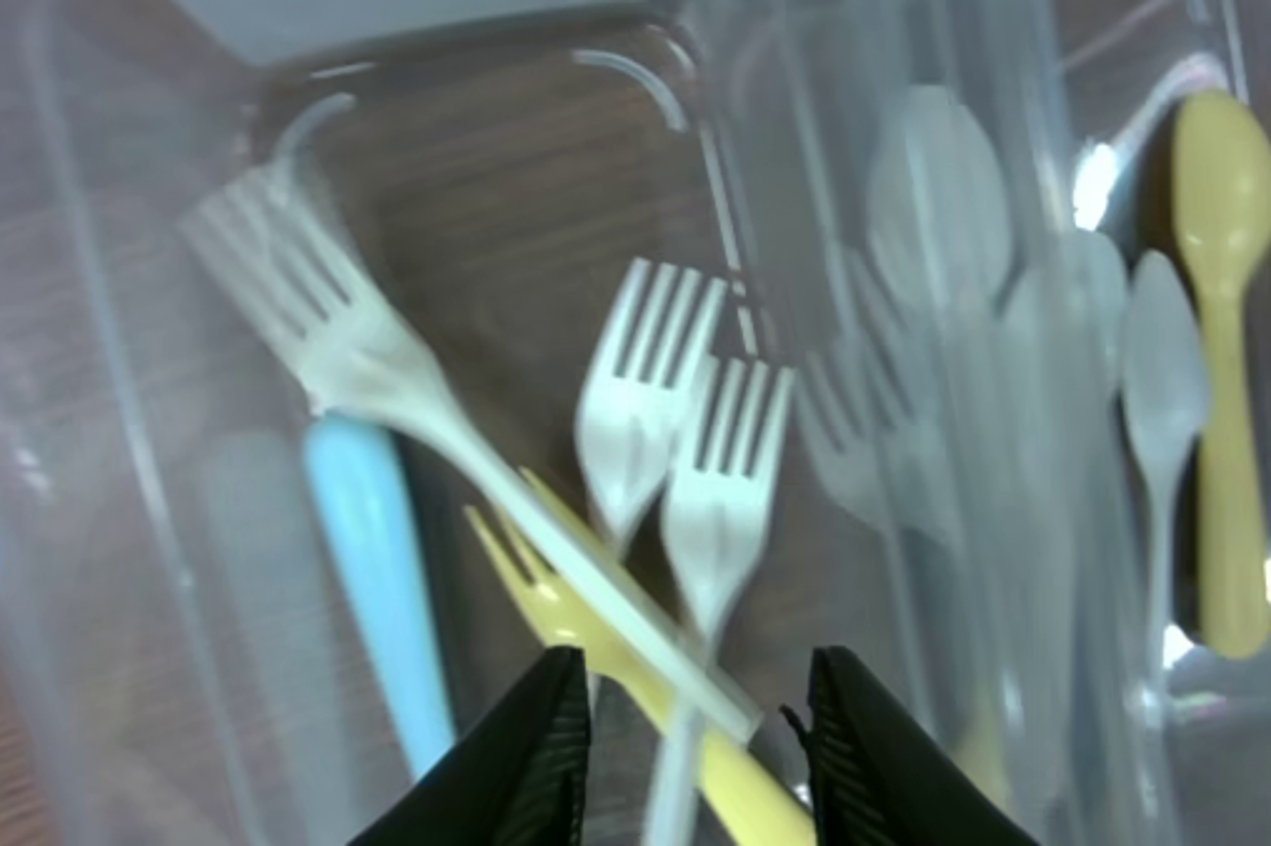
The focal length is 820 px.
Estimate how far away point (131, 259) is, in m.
0.195
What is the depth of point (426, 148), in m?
0.201
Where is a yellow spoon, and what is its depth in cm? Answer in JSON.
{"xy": [1224, 161], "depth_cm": 21.7}
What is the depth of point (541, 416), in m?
0.209
